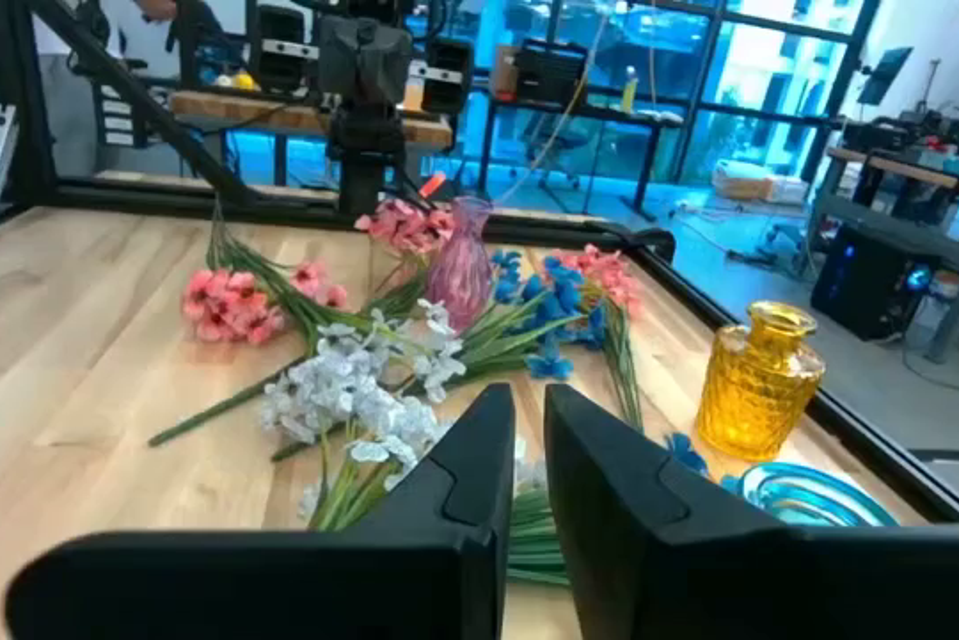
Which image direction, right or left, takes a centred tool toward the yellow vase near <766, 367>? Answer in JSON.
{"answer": "right"}

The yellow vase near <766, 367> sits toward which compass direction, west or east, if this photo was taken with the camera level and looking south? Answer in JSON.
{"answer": "west"}

